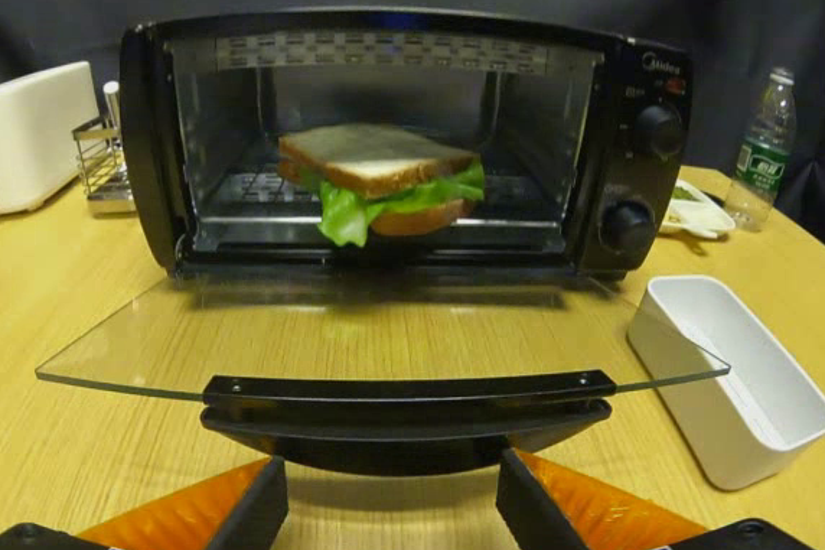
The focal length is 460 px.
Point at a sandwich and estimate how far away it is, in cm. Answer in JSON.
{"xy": [394, 182], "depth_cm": 26.2}
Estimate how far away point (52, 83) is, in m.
0.39
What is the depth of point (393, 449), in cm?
12.9
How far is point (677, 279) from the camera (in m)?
0.27
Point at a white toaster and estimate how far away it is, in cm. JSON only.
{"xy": [16, 136], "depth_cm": 34.7}
